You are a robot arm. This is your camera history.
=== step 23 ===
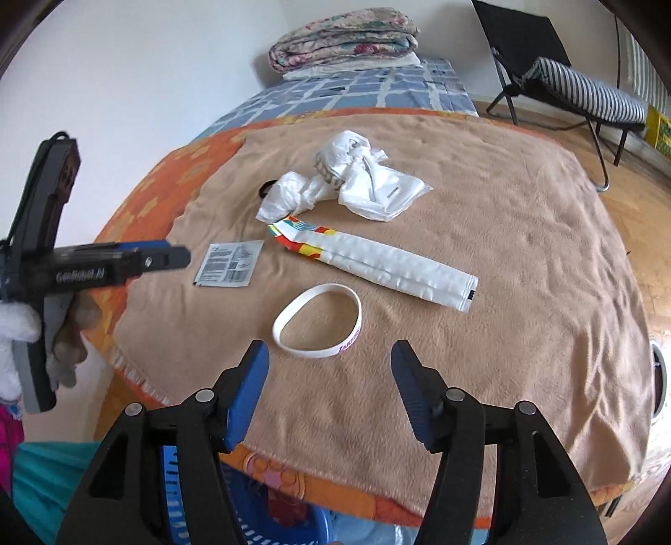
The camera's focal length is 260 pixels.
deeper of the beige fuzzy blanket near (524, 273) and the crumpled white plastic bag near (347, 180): the crumpled white plastic bag
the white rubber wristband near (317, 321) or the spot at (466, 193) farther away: the spot at (466, 193)
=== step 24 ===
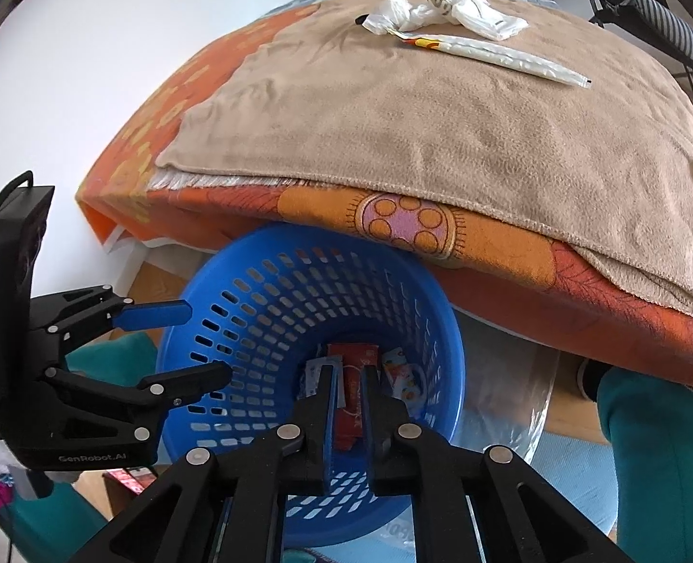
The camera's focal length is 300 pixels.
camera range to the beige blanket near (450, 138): 15.2 cm
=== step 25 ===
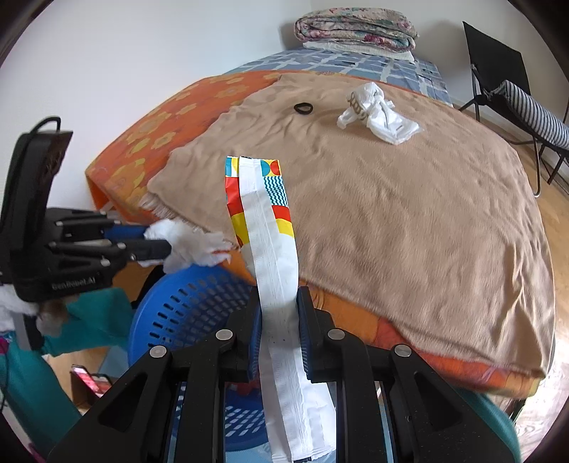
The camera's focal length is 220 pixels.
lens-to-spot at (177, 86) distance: 68.1 cm
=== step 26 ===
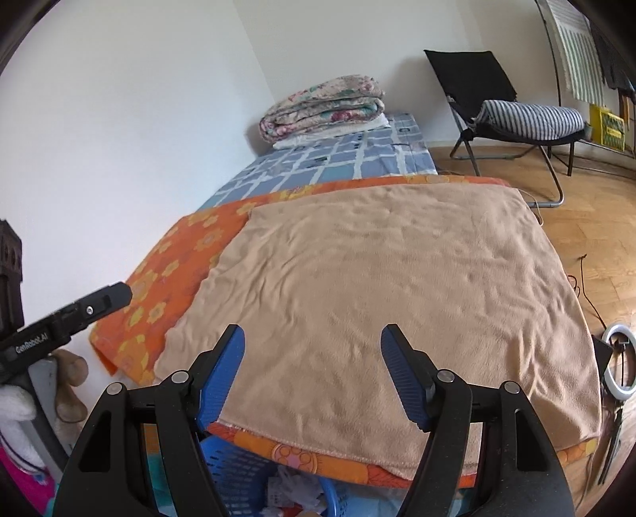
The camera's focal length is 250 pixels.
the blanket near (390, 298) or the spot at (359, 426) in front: the spot at (359, 426)
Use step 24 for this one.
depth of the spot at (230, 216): 25.4 cm
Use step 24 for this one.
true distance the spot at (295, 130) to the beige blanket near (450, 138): 11.0 cm
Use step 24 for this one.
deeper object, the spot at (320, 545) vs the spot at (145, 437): the spot at (320, 545)
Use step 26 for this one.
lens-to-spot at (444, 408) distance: 5.7 cm
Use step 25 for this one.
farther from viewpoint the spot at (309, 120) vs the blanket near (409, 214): the spot at (309, 120)
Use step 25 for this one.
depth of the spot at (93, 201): 56.1 cm
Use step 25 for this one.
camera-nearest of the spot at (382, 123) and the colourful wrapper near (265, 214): the colourful wrapper near (265, 214)
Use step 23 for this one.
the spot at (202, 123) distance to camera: 84.3 cm
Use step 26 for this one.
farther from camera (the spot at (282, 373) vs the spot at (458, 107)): the spot at (458, 107)
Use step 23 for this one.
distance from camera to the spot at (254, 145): 43.9 cm
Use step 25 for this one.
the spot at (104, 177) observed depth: 40.4 cm
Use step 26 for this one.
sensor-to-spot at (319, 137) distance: 124.7 cm
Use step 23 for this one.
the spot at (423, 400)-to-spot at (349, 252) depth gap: 15.0 cm
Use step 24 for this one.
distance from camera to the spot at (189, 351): 25.0 cm
